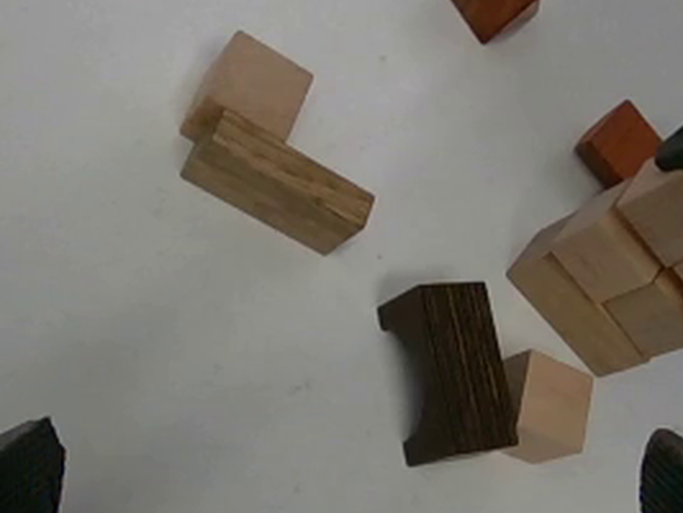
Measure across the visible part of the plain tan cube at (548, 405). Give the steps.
Real span ≈ 3.8 cm
Endpoints: (548, 357), (548, 460)
Span in the image = 460 - 357 = 103 px
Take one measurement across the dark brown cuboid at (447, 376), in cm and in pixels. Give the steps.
Real span ≈ 5.9 cm
Endpoints: (429, 286), (463, 455)
Span in the image = √((463 - 429)² + (455 - 286)²) = 172 px
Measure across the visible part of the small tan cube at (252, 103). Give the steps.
Real span ≈ 3.2 cm
Endpoints: (205, 80), (293, 123)
Span in the image = √((293 - 205)² + (123 - 80)²) = 98 px
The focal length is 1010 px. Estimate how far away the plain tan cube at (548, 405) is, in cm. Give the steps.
Distance = focal length × real span / span in the image = 1010 × 3.8 / 103 = 37.3 cm
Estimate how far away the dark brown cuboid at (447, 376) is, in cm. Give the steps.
Distance = focal length × real span / span in the image = 1010 × 5.9 / 172 = 34.6 cm
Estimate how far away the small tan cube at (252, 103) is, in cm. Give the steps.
Distance = focal length × real span / span in the image = 1010 × 3.2 / 98 = 33.0 cm
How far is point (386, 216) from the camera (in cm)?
38.1
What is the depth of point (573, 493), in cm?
39.1
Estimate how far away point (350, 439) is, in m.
0.349
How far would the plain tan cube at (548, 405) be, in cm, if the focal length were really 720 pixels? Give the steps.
Distance = focal length × real span / span in the image = 720 × 3.8 / 103 = 26.6 cm
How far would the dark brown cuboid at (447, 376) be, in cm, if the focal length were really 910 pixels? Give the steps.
Distance = focal length × real span / span in the image = 910 × 5.9 / 172 = 31.2 cm
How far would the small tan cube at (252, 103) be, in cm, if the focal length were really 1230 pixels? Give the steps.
Distance = focal length × real span / span in the image = 1230 × 3.2 / 98 = 40.2 cm
